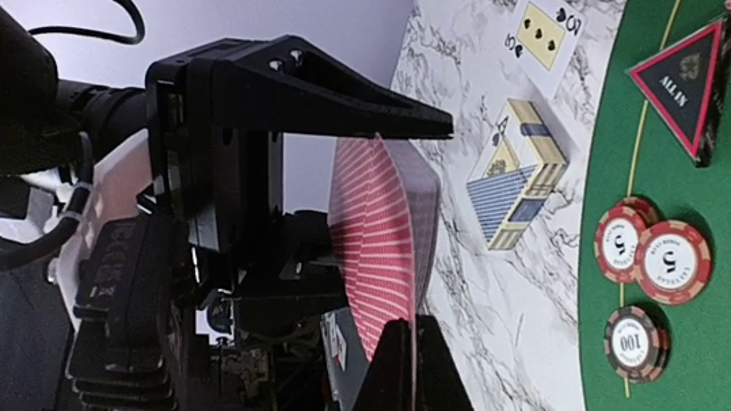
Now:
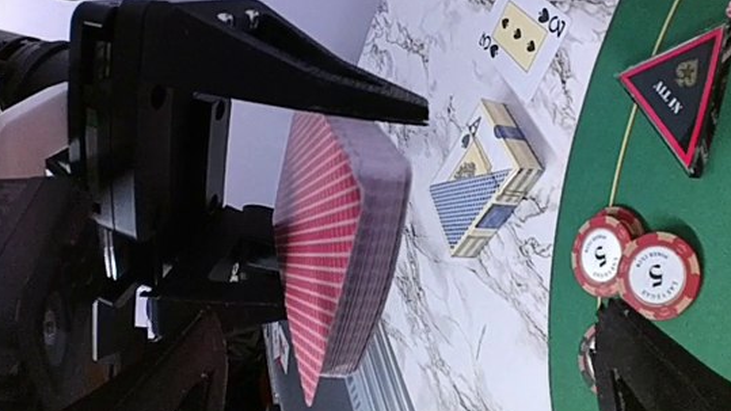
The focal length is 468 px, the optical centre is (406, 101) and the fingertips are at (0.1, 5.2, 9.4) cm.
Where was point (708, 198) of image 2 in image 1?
[716, 186]
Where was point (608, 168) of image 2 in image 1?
[624, 160]
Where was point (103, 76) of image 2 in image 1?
[179, 123]
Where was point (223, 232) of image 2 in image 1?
[285, 237]
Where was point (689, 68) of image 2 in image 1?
[692, 62]
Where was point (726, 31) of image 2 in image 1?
[724, 25]
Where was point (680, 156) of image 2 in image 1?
[687, 147]
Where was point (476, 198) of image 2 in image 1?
[507, 194]
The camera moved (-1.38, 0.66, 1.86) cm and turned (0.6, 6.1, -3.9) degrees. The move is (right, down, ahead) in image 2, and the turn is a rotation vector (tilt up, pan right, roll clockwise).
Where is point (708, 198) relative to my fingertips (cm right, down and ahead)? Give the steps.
In image 1: (716, 186)
Lens distortion: large, but it mostly cancels out here
Corrected for the turn = (716, 186) rotated by (-0.6, -6.1, 3.9) degrees = (643, 204)
Parallax in x = 643 - 708 = -65 px
Pixels from centre = 643 - 406 = 237 px
Depth = (focal length · move right - pixels from centre · move ahead) / parallax = (468 · (-1.38) - 237 · 1.86) / (-65) = (-645.84 - 440.82) / (-65) = -1086.66 / (-65) = 16.7 cm
Right of the camera ≈ 12.8 cm
Down from the camera ≈ 4.2 cm
Offset = (right, down, depth) - fingertips = (12.8, 4.2, 16.7) - (0.1, 5.2, 9.4) = (12.7, -1.0, 7.3) cm
Would closing now pinch that exact spot? no
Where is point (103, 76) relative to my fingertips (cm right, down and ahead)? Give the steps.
In image 1: (179, 123)
Lens distortion: too large to triangulate
Estimated depth ≈ 11.1 cm
Right of the camera ≈ -8.4 cm
Down from the camera ≈ -0.7 cm
Offset = (right, down, depth) - fingertips = (-8.4, -0.7, 11.1) - (0.1, 5.2, 9.4) = (-8.5, -5.9, 1.7) cm
Would closing now pinch that exact spot? no
